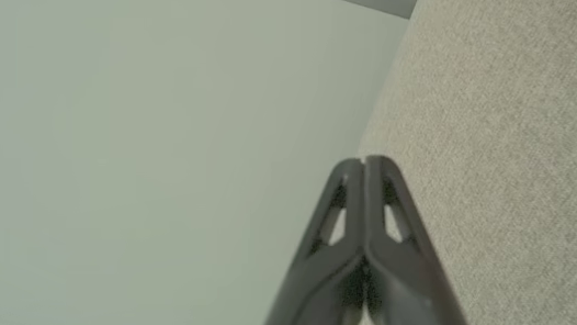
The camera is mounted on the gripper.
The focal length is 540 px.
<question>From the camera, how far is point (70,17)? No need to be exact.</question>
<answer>720 millimetres</answer>
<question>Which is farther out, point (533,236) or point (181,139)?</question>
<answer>point (181,139)</answer>
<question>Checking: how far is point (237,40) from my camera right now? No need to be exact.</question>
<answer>760 millimetres</answer>
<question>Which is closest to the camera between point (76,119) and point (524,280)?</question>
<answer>point (524,280)</answer>
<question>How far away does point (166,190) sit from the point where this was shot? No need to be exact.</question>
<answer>883 millimetres</answer>
